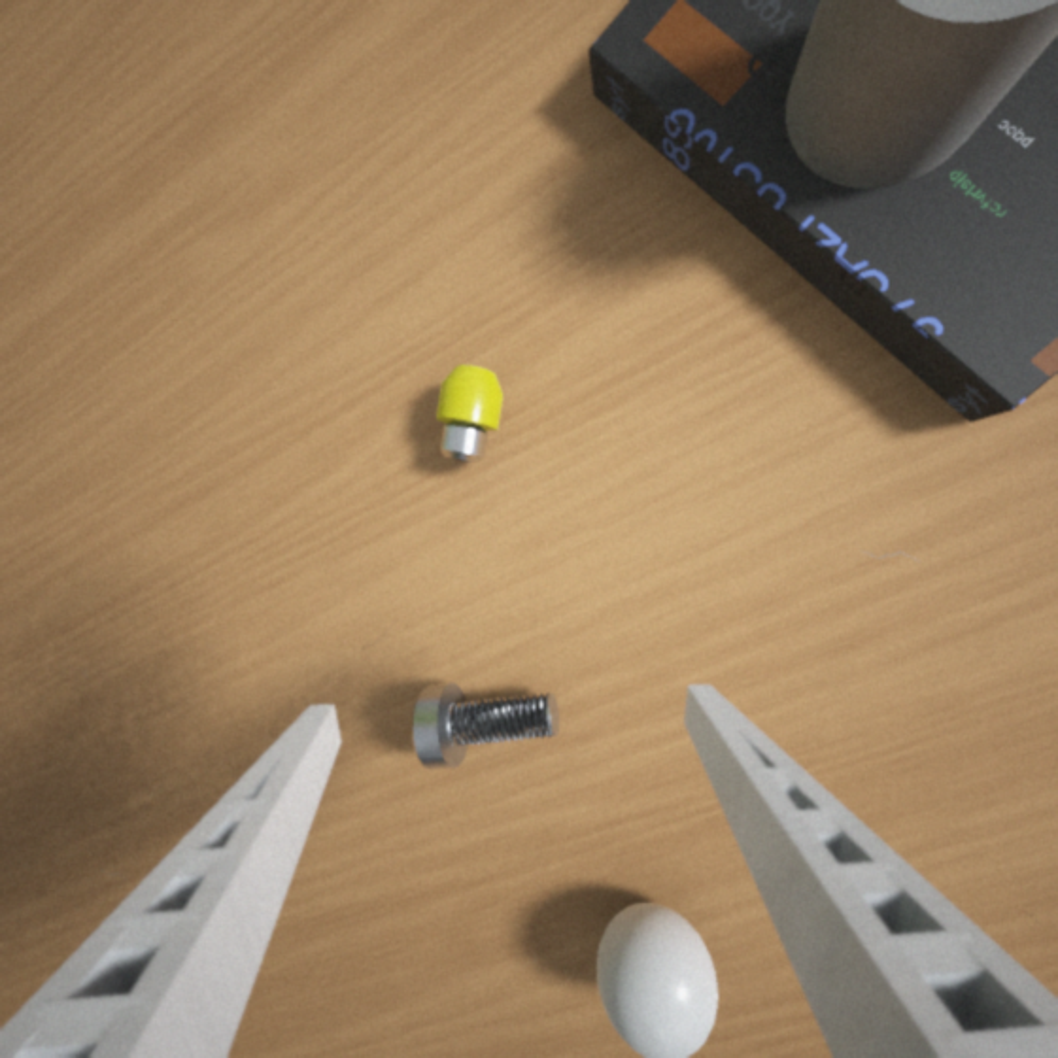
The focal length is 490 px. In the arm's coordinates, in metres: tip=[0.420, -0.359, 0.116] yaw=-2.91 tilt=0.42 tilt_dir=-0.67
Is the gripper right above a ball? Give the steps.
Ball: pixel (656, 981)
Spot straight below the gripper: (578, 614)
Gap right in the picture ≈ 0.025 m
Gap up in the picture ≈ -0.109 m
Picture right, in the arm's axes = (cos(yaw), sin(yaw)) = (cos(-2.91), sin(-2.91)) = (-0.973, -0.230)
Picture up, in the arm's axes = (-sin(yaw), cos(yaw)) = (0.230, -0.973)
Move = gap right × picture right + gap up × picture up = 0.025 × (-0.973, -0.230) + (-0.109) × (0.230, -0.973) = (-0.049, 0.100) m
Target = tip + move = (0.420, -0.359) + (-0.049, 0.100) = (0.371, -0.259) m
Length of the move = √((-0.049)² + 0.100²) = 0.111 m
Lined up (within 0.02 m)? 0.111 ≥ 0.02, so no
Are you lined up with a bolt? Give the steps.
Bolt: pixel (475, 722)
Spot straight below the gripper: (578, 614)
Gap right in the picture ≈ -0.037 m
Gap up in the picture ≈ -0.035 m
Picture right, in the arm's axes = (cos(yaw), sin(yaw)) = (cos(-2.91), sin(-2.91)) = (-0.973, -0.230)
Picture up, in the arm's axes = (-sin(yaw), cos(yaw)) = (0.230, -0.973)
Move = gap right × picture right + gap up × picture up = -0.037 × (-0.973, -0.230) + (-0.035) × (0.230, -0.973) = (0.028, 0.043) m
Target = tip + move = (0.420, -0.359) + (0.028, 0.043) = (0.448, -0.316) m
Length of the move = √(0.028² + 0.043²) = 0.051 m
Lined up (within 0.02 m)? 0.051 ≥ 0.02, so no
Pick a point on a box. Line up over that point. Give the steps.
Box: pixel (868, 252)
Spot straight below the gripper: (578, 614)
Gap right in the picture ≈ 0.096 m
Gap up in the picture ≈ 0.115 m
Picture right, in the arm's axes = (cos(yaw), sin(yaw)) = (cos(-2.91), sin(-2.91)) = (-0.973, -0.230)
Picture up, in the arm's axes = (-sin(yaw), cos(yaw)) = (0.230, -0.973)
Move = gap right × picture right + gap up × picture up = 0.096 × (-0.973, -0.230) + 0.115 × (0.230, -0.973) = (-0.067, -0.134) m
Target = tip + move = (0.420, -0.359) + (-0.067, -0.134) = (0.353, -0.493) m
Length of the move = √((-0.067)² + (-0.134)²) = 0.150 m
Lined up before moving (within 0.02 m)? 0.150 ≥ 0.02, so no
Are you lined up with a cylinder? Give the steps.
Cylinder: pixel (905, 82)
Spot straight below the gripper: (578, 614)
Gap right in the picture ≈ 0.090 m
Gap up in the picture ≈ 0.136 m
Picture right, in the arm's axes = (cos(yaw), sin(yaw)) = (cos(-2.91), sin(-2.91)) = (-0.973, -0.230)
Picture up, in the arm's axes = (-sin(yaw), cos(yaw)) = (0.230, -0.973)
Move = gap right × picture right + gap up × picture up = 0.090 × (-0.973, -0.230) + 0.136 × (0.230, -0.973) = (-0.056, -0.153) m
Target = tip + move = (0.420, -0.359) + (-0.056, -0.153) = (0.364, -0.512) m
Length of the move = √((-0.056)² + (-0.153)²) = 0.163 m
Lined up (within 0.02 m)? 0.163 ≥ 0.02, so no
